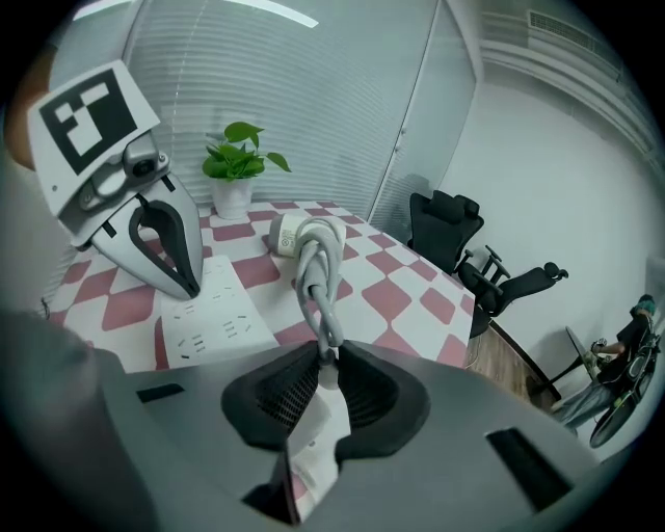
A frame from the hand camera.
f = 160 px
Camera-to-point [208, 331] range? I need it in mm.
108 millimetres.
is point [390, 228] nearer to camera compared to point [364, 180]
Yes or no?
No.
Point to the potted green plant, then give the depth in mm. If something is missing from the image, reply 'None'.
[240, 160], 259 millimetres
